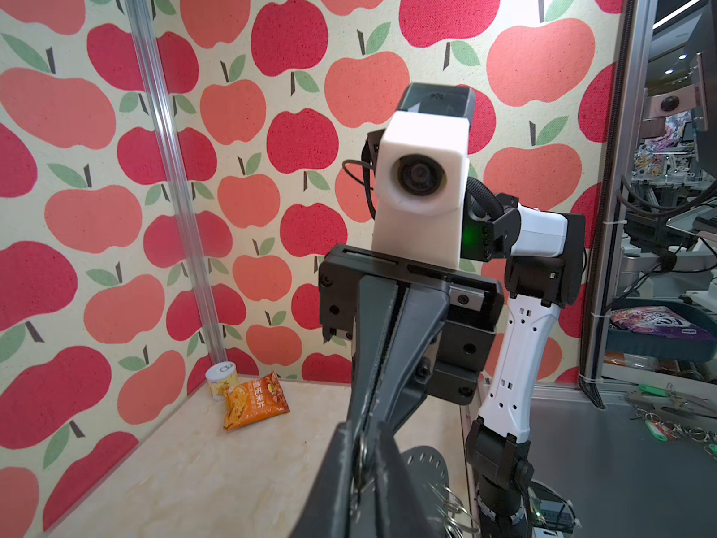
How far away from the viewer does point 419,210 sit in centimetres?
13.8

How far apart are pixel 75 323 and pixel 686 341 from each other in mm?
1276

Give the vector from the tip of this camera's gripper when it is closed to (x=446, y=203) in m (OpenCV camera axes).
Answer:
(0.039, -0.077, 0.038)

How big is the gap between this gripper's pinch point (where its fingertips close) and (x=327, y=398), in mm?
733

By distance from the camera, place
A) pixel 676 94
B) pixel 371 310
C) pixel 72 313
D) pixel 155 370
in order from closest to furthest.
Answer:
pixel 371 310, pixel 676 94, pixel 72 313, pixel 155 370

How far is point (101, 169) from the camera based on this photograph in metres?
0.667

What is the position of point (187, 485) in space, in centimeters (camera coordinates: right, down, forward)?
(-32.8, 38.8, 58.9)

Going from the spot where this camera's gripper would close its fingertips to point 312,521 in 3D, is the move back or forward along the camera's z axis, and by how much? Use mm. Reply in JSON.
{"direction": "back", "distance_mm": 35}

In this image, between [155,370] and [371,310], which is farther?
[155,370]

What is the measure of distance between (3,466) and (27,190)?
0.442 meters

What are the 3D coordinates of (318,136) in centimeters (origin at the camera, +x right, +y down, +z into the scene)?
(-9.4, -29.3, 70.9)

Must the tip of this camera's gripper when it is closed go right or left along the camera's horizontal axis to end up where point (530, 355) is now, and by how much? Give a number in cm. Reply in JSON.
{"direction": "right", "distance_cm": 25.5}

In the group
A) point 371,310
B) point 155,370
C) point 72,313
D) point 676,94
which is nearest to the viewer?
point 371,310

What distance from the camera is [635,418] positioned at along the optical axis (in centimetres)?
62.7

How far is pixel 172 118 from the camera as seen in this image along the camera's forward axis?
79.4 centimetres

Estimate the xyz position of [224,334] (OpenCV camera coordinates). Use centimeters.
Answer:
(-42.3, 19.2, 96.2)

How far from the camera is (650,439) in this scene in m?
0.581

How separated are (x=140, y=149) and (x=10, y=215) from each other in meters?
0.298

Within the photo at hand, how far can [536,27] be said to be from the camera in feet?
1.827

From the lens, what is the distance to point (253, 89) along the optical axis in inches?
28.28

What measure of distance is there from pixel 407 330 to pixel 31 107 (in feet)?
2.679

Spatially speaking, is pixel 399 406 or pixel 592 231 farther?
pixel 592 231

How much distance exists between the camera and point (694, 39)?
0.468 m

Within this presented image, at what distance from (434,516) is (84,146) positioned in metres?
0.938

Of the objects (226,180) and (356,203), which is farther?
(226,180)

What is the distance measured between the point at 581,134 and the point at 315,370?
84.5 centimetres

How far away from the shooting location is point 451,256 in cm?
16.5
